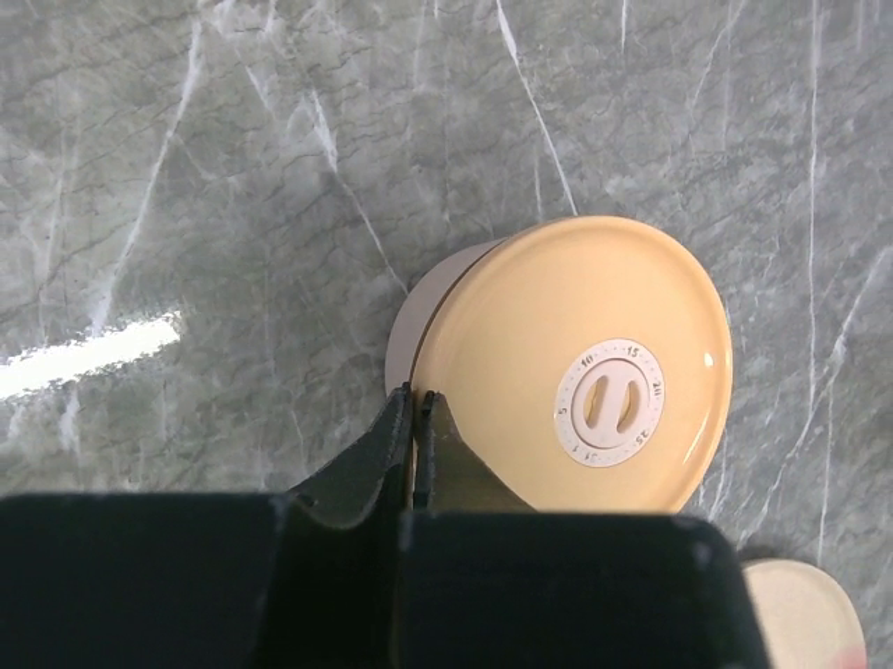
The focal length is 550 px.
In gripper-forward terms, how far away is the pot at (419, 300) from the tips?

7.1 centimeters

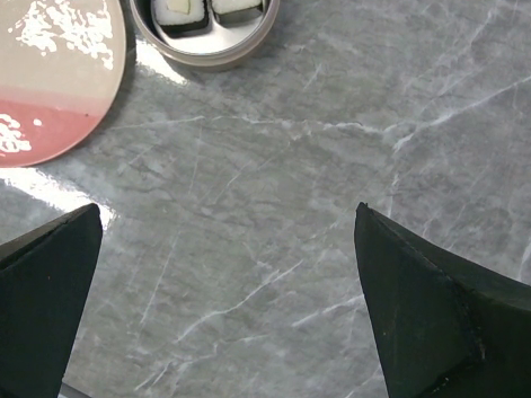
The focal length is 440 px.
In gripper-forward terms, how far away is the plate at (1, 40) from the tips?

24.0 centimeters

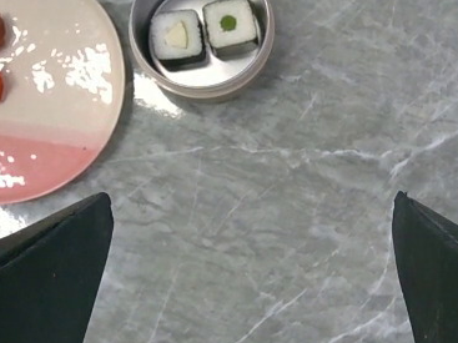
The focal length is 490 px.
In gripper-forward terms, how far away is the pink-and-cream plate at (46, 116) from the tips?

20.4 centimeters

